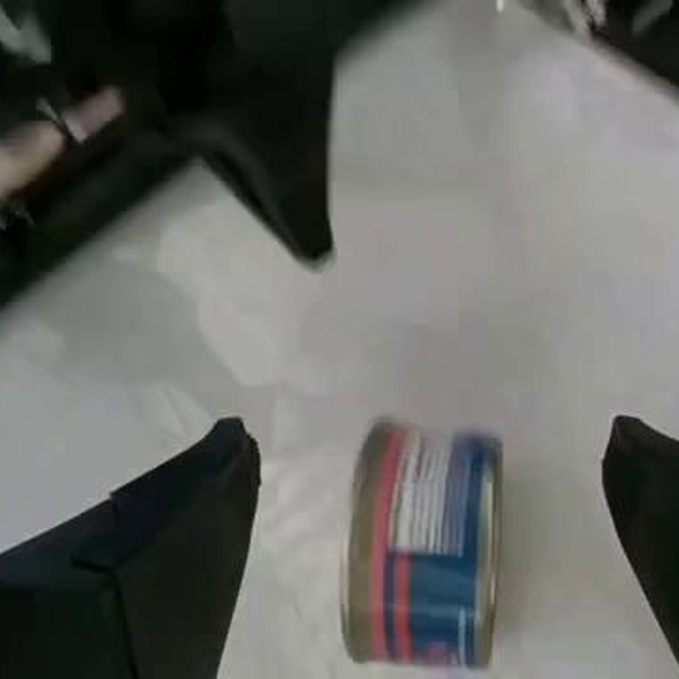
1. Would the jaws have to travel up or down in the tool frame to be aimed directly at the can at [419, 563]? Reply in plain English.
In the gripper frame, the vertical direction toward the can at [419, 563] is down.
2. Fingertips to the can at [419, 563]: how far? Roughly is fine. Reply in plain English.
The distance separating the can at [419, 563] from the fingertips is 8 cm.
